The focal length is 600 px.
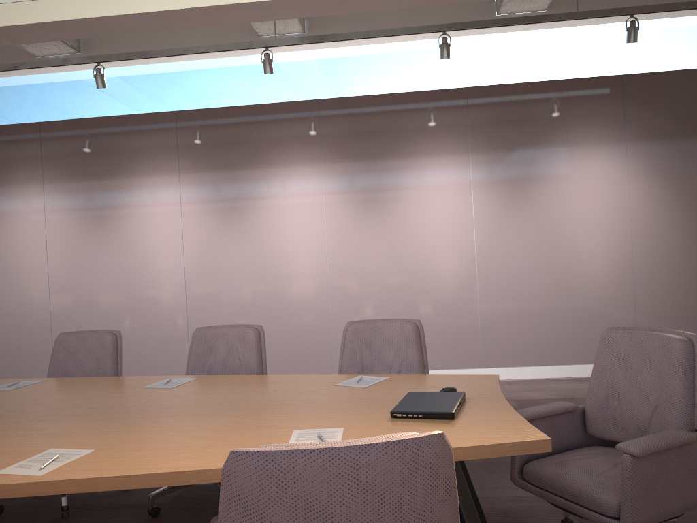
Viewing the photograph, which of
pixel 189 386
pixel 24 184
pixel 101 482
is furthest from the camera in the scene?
pixel 24 184

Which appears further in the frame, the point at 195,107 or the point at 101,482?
the point at 195,107

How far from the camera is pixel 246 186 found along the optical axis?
21.2ft

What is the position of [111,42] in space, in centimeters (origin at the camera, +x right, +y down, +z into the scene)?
(-259, -239, 661)

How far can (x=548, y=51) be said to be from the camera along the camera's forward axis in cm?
649

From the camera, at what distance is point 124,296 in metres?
6.60

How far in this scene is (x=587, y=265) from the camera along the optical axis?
6146 mm

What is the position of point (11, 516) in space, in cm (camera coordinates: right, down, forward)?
(-187, 142, 335)

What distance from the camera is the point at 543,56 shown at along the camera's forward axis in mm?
6495

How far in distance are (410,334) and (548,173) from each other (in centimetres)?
345

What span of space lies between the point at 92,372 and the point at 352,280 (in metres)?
3.09

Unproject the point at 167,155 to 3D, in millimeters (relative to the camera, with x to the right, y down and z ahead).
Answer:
(-1960, -1148, 6547)

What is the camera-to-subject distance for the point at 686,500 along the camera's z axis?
220 centimetres

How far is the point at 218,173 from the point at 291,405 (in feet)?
14.8

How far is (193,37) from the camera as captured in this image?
6.52 m

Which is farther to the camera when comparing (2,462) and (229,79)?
(229,79)

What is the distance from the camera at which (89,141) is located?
6.63m

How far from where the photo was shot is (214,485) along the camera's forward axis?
3665 mm

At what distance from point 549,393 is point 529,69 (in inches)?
135

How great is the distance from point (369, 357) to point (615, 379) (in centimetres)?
138

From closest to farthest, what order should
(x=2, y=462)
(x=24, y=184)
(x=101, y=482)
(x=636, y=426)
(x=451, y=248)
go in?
(x=101, y=482), (x=2, y=462), (x=636, y=426), (x=451, y=248), (x=24, y=184)

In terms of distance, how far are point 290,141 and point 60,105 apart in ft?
9.33

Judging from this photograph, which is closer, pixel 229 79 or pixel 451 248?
pixel 451 248
